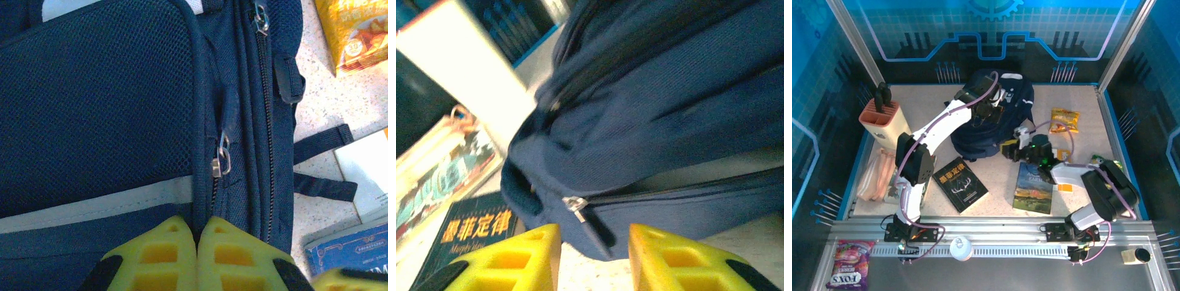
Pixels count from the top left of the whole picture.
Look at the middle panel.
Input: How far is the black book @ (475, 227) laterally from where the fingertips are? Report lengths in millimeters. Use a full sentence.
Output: The side offset from the fingertips to the black book @ (475, 227) works out to 143 mm left.
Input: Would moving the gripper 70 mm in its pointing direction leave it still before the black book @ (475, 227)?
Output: Yes.
